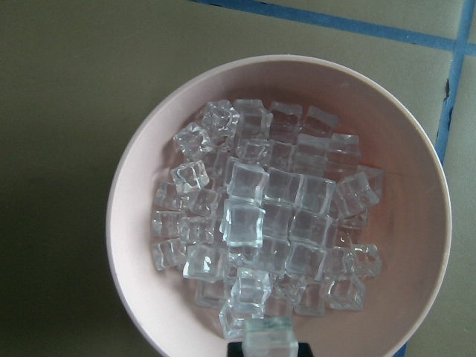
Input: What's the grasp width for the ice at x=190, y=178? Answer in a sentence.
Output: The breadth of the ice at x=190, y=178 is about 23 millimeters.
